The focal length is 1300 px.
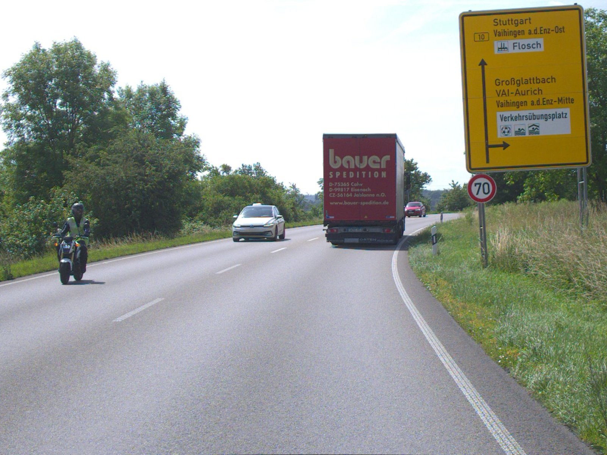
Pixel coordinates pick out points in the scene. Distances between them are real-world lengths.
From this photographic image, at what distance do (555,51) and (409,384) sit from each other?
1650 cm

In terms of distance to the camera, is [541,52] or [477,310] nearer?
[477,310]

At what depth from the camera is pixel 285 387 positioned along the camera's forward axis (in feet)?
35.7

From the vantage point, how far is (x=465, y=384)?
36.3ft

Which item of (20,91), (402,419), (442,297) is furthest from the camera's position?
(20,91)

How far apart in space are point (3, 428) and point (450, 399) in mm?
3476

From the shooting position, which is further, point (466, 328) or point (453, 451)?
point (466, 328)

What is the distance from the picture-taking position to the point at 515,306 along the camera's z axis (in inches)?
681

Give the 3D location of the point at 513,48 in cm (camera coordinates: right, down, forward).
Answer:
(426, -361, 2633)

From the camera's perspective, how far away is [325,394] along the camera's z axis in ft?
34.4

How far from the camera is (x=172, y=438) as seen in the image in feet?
28.0

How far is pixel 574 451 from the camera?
26.6 feet

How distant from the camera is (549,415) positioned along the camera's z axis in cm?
947

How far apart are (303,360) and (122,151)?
55.4 meters

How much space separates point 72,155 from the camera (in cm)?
6695

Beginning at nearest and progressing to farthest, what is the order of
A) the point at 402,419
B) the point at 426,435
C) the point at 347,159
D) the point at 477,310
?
the point at 426,435
the point at 402,419
the point at 477,310
the point at 347,159

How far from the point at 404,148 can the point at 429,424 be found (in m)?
34.8

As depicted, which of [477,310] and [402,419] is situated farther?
[477,310]

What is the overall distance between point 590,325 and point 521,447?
664cm

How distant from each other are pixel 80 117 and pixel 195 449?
60.1 metres

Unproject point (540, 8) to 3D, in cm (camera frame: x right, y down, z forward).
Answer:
(481, -440, 2628)

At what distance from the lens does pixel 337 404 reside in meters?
9.85

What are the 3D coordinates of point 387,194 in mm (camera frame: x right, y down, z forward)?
(2858, -1109, 44148)
